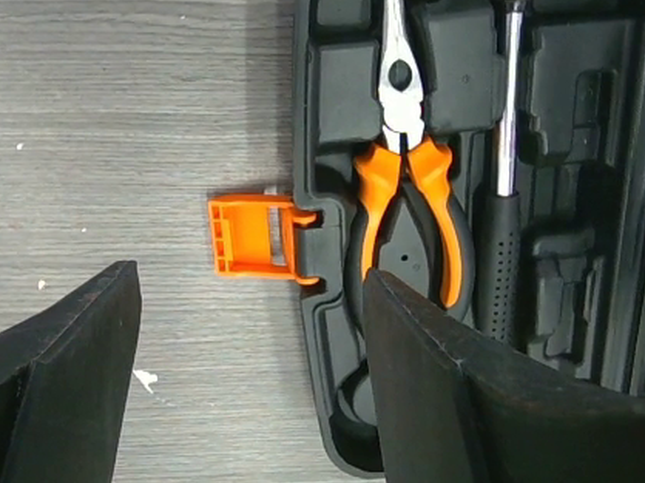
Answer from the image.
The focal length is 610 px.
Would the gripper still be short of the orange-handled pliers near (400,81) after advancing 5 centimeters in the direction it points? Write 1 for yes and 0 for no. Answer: 1
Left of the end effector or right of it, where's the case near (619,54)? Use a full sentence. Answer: In this image, the case near (619,54) sits on the gripper's right.
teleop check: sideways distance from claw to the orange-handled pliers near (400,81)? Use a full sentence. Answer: The sideways correction needed to align the end effector with the orange-handled pliers near (400,81) is 5.9 centimeters right.
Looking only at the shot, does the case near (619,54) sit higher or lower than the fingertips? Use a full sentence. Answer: In the shot, the case near (619,54) appears higher than the fingertips.
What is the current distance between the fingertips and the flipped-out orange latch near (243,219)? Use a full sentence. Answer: The flipped-out orange latch near (243,219) is located 12.4 centimeters from the end effector's fingertips.
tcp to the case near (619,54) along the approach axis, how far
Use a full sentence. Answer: The axial distance from the jaws to the case near (619,54) is 11.8 centimeters.
